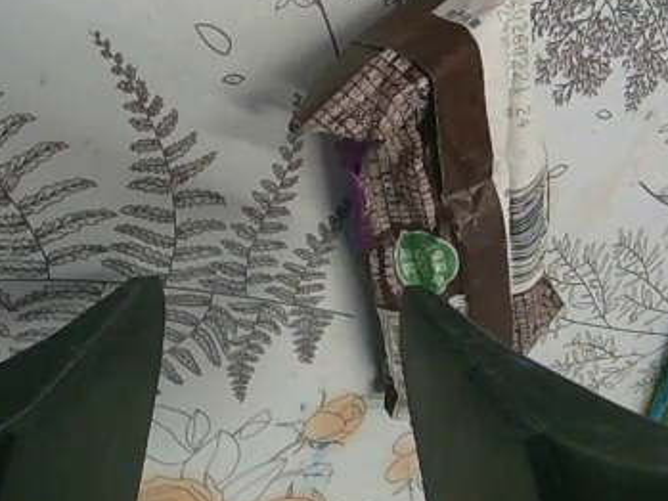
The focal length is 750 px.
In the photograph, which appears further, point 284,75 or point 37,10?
point 284,75

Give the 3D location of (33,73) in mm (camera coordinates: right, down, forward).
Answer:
(-52, -31, 125)

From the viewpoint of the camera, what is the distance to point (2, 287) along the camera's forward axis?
141mm

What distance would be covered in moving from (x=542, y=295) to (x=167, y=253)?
9.6cm

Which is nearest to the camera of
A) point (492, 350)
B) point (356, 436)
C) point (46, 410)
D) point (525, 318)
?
point (46, 410)

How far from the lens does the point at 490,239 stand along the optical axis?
0.556 ft

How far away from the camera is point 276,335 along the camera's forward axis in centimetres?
18.2

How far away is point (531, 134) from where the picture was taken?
0.532 ft

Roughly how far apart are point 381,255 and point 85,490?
90 mm

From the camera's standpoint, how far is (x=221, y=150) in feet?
0.494

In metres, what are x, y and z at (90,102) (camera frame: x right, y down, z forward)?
(-0.044, -0.027, 0.133)

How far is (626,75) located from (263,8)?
4.24 inches

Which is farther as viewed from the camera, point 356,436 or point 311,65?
point 356,436

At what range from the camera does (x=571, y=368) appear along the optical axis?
25.4 cm

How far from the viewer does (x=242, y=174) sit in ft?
0.511

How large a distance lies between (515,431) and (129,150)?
0.300 feet

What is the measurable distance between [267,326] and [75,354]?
81 mm

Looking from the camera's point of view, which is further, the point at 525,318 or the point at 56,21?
the point at 525,318

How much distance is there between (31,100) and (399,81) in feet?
0.214

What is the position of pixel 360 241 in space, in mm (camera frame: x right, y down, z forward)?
(6, -2, 175)

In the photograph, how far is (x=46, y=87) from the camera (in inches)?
5.01

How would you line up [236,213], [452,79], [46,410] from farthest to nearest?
[236,213] > [452,79] > [46,410]

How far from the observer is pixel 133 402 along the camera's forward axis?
0.126 m
